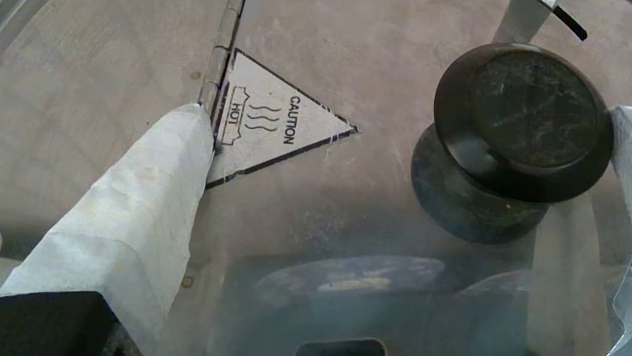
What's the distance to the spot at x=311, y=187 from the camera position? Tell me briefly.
The spot at x=311, y=187 is at a depth of 11.1 cm.
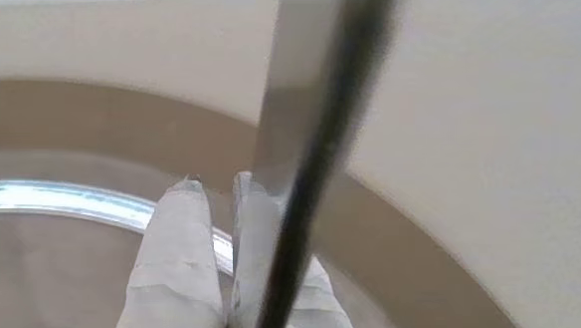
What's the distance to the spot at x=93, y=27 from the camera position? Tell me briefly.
The spot at x=93, y=27 is at a depth of 25.4 cm.
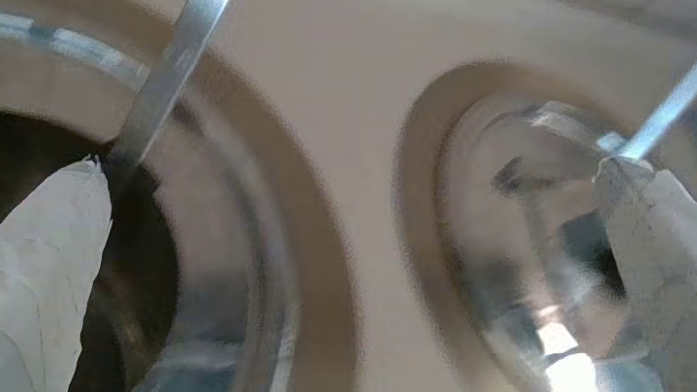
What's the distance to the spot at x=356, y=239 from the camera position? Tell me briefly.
The spot at x=356, y=239 is at a depth of 34.3 cm.
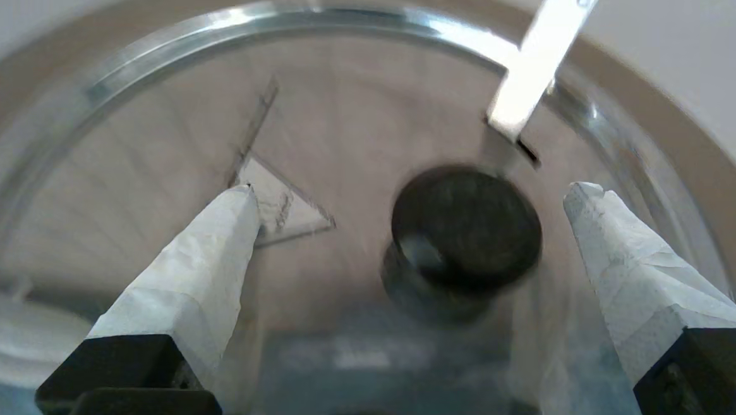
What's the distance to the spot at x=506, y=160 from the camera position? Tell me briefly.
The spot at x=506, y=160 is at a depth of 17.2 cm.
